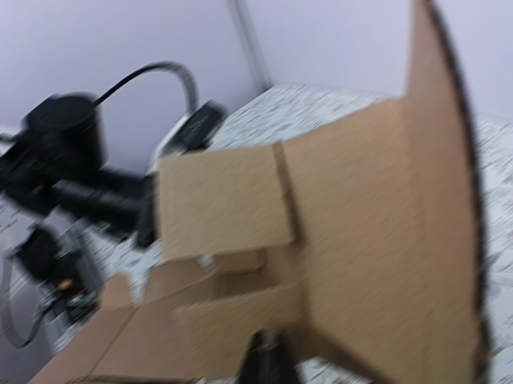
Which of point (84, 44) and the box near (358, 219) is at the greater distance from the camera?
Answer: Point (84, 44)
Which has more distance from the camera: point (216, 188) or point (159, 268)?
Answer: Point (159, 268)
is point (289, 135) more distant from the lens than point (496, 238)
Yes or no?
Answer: Yes
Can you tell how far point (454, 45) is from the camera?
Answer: 0.442 m
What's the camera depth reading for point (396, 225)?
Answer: 0.065 m
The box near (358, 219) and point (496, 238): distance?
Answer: 0.370 m
